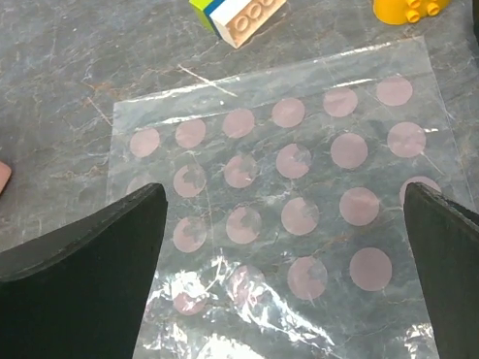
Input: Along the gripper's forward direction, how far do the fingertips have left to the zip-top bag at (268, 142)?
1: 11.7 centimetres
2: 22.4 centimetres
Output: 1
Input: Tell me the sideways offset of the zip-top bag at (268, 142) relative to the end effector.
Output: 1.4 centimetres left.
